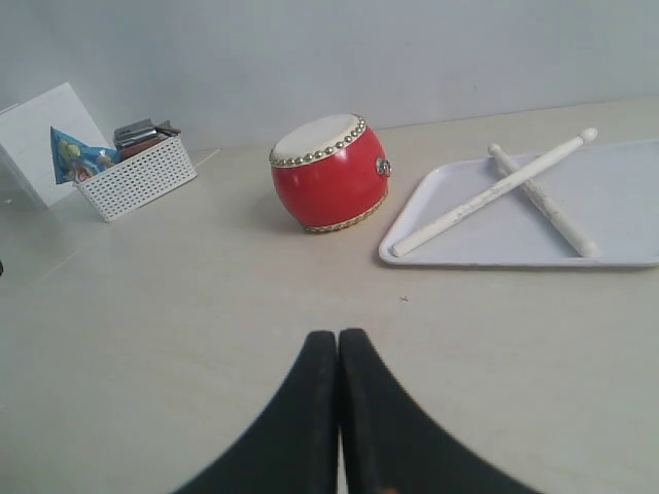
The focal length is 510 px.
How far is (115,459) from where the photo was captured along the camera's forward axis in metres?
0.428

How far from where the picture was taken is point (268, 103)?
0.987 meters

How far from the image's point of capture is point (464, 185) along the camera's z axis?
0.586 metres

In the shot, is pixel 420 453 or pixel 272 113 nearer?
pixel 420 453

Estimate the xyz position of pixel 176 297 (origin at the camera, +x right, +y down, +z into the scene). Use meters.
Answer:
(-0.187, 0.088, 0.630)

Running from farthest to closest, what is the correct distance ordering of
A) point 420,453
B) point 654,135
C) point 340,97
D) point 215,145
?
point 215,145 → point 340,97 → point 654,135 → point 420,453

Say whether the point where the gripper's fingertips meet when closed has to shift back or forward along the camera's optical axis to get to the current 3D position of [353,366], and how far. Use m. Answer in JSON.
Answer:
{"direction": "back", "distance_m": 0.024}

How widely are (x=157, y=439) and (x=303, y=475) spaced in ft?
1.369

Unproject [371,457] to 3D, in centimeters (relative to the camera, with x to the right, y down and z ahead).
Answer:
(0.6, 3.1, 6.8)

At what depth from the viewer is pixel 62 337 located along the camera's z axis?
2.157 ft

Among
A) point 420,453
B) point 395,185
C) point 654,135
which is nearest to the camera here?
point 420,453

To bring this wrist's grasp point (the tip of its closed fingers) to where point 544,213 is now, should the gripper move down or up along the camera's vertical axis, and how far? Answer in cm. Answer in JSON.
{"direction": "up", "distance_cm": 4.6}

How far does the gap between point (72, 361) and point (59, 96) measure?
3.420ft

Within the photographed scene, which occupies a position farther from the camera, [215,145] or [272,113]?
[215,145]

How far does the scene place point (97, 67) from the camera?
125.4cm

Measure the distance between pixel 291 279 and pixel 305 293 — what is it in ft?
0.127

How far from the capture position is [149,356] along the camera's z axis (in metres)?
0.541

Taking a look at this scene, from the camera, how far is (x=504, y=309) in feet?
1.322

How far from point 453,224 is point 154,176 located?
2.267 feet

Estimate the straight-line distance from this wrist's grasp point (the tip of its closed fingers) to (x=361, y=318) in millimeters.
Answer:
345

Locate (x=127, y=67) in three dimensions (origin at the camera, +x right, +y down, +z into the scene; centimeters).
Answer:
(-46.3, -36.9, 118.3)

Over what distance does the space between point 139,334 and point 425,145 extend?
45.7 centimetres

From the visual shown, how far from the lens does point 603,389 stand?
1.035 ft

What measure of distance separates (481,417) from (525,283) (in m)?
0.132

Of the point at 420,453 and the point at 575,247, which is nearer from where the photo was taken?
the point at 420,453

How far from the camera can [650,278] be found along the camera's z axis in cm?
37.5

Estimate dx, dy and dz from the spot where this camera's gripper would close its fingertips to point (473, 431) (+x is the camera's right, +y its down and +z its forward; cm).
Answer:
(9.1, 9.7, 20.5)
